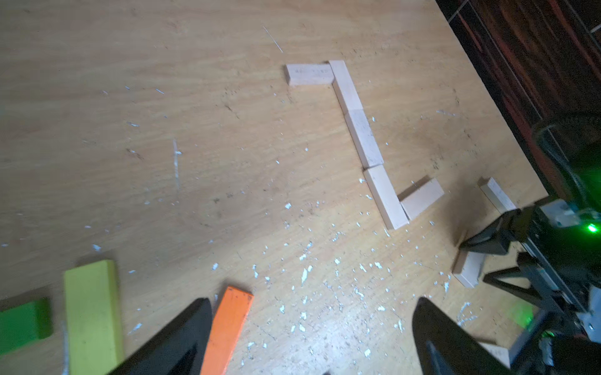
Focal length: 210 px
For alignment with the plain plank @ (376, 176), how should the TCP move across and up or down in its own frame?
right by 10.2 centimetres / down by 3.7 centimetres
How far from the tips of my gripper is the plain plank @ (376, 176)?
24.9 centimetres
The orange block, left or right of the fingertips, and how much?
left by 7.2 centimetres
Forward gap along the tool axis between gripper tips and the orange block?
7.4 centimetres
